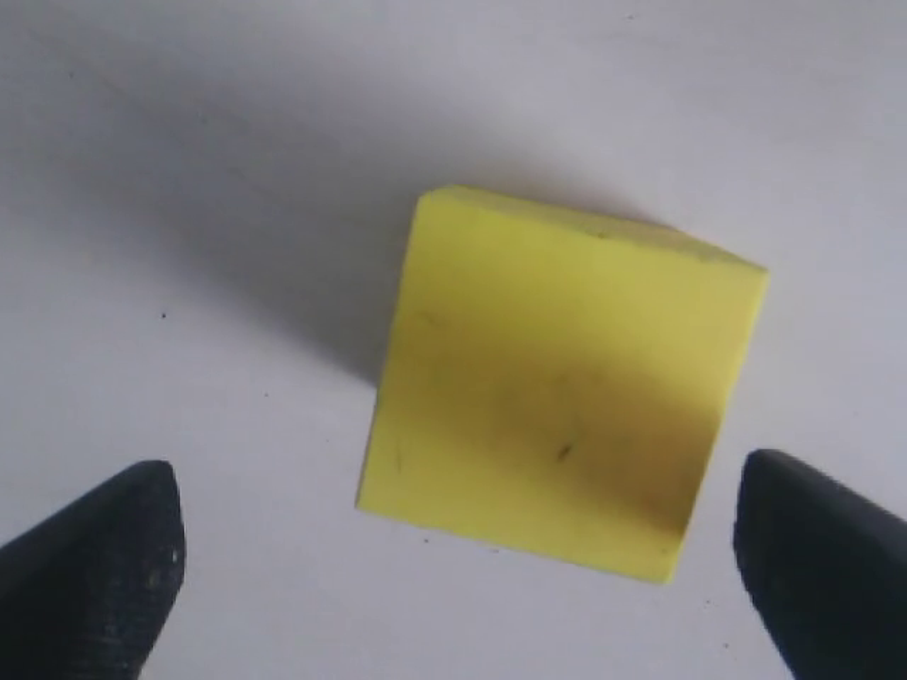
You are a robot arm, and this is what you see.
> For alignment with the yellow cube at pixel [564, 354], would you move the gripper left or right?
right
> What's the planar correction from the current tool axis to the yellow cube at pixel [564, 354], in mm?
right 18 mm, up 25 mm
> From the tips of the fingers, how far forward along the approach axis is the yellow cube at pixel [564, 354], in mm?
9 mm
